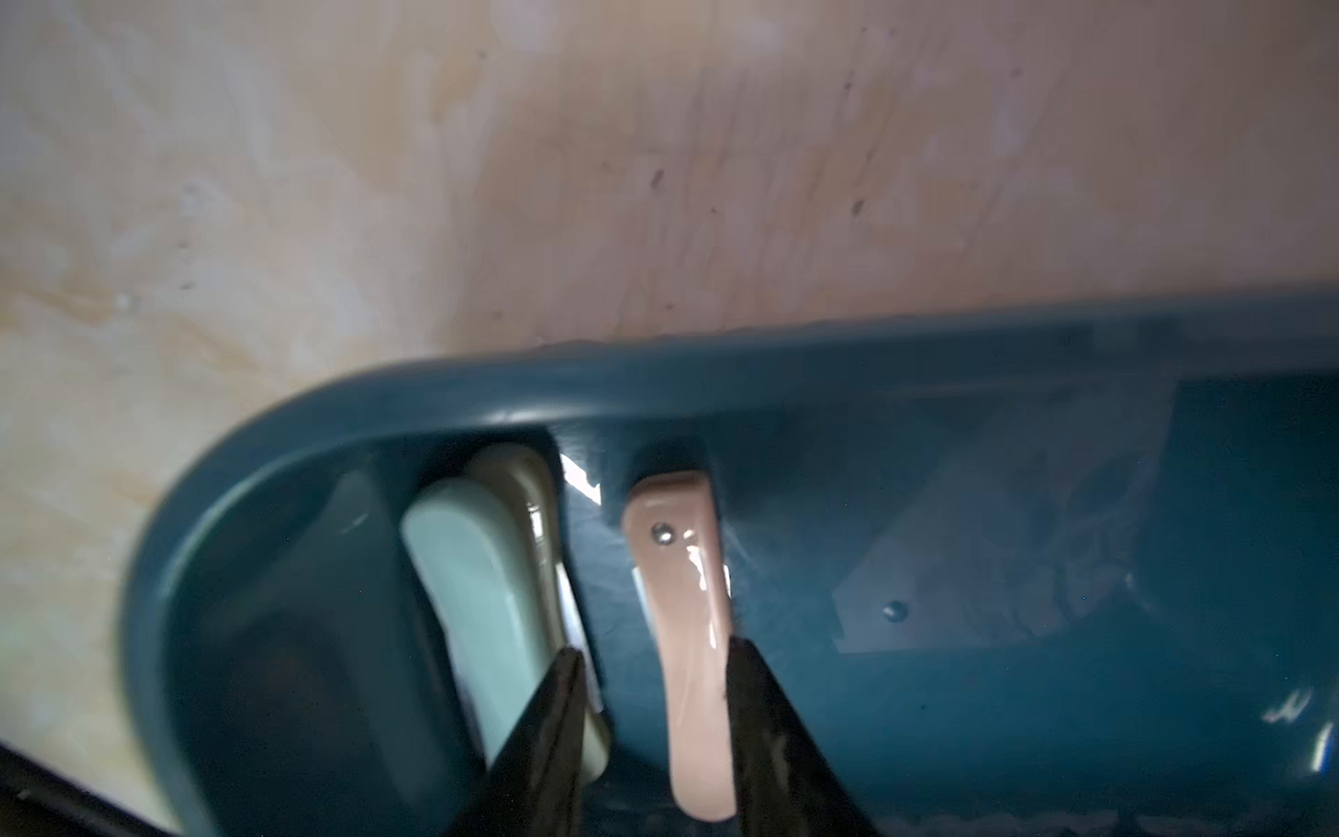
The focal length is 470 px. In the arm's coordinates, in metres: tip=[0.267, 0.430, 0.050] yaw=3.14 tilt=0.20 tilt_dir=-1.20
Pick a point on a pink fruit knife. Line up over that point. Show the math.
Pink fruit knife: at (685, 615)
Going straight down, the gripper lands at: (667, 620)
Error right in the image ≈ 0.004 m
Error up in the image ≈ 0.002 m
Image right, in the arm's axes = (cos(yaw), sin(yaw)) = (cos(3.14), sin(3.14)) = (-1.000, 0.002)
Image up, in the arm's axes = (-sin(yaw), cos(yaw)) = (-0.002, -1.000)
Move = error right × image right + error up × image up = 0.004 × (-1.000, 0.002) + 0.002 × (-0.002, -1.000) = (-0.004, -0.002) m
Target = tip + move = (0.267, 0.430) + (-0.004, -0.002) = (0.263, 0.428) m
Distance to move = √((-0.004)² + (-0.002)²) = 0.004 m
Already lined up (within 0.02 m)? 0.004 < 0.02, so yes
